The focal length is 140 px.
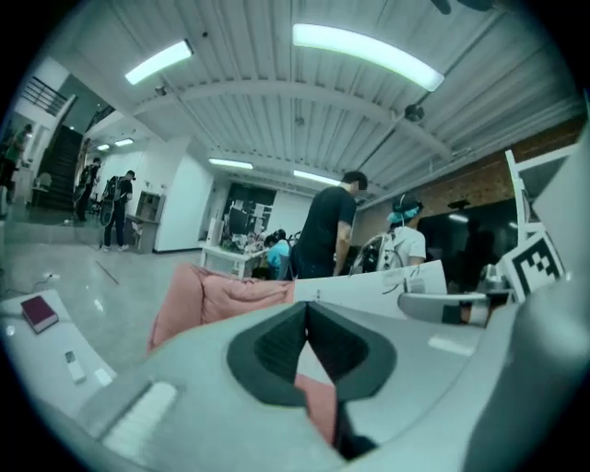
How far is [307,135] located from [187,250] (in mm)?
3806

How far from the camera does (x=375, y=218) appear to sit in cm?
334.3

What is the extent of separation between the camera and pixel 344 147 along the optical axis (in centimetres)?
218.0

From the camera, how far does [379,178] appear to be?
2.827 metres

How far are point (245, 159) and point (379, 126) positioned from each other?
2863mm

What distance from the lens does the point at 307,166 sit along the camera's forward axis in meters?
3.076

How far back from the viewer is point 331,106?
1420mm

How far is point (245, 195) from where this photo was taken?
402.3cm

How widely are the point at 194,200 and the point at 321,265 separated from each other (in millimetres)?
3580

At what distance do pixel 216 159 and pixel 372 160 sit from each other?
331.9cm

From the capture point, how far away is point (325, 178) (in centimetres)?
279.6

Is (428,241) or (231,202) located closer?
(428,241)

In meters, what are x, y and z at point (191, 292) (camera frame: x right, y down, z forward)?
(-0.407, 0.222, 0.423)

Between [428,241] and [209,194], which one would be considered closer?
[428,241]

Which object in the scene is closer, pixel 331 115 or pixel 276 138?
pixel 331 115

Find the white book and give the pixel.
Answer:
(387, 280)

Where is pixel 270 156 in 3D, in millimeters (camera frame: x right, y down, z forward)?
(-679, -1819, 2972)

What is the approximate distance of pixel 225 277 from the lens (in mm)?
557
